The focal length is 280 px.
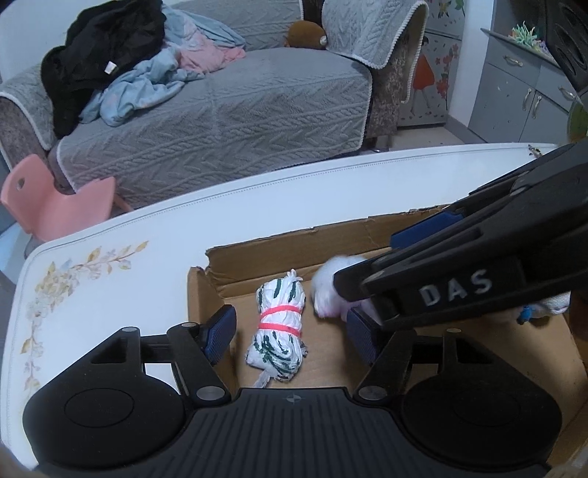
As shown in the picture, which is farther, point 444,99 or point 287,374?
point 444,99

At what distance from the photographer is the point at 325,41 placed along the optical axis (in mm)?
933

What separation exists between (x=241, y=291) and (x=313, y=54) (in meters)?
1.07

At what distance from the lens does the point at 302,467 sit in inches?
1.49

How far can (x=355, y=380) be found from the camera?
160 millimetres

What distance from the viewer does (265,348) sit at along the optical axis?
0.16 meters

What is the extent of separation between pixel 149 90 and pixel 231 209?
2.446 feet

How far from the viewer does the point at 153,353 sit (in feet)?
0.28

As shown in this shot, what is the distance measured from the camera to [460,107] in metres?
1.12

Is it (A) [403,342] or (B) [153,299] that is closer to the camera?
(A) [403,342]

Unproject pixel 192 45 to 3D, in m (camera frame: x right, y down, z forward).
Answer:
(-0.399, -0.790, 0.796)

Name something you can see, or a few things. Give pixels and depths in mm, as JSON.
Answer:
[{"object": "shallow cardboard box", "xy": [294, 239], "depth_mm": 187}, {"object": "grey sofa", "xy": [220, 110], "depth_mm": 761}]

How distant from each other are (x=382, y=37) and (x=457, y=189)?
74.2 cm

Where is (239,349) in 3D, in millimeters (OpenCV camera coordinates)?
(-38, 69, 175)

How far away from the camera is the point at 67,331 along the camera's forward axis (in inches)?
7.48

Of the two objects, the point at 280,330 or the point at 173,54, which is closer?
the point at 280,330

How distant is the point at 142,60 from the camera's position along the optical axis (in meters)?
0.68

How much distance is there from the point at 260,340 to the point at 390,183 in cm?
23.7
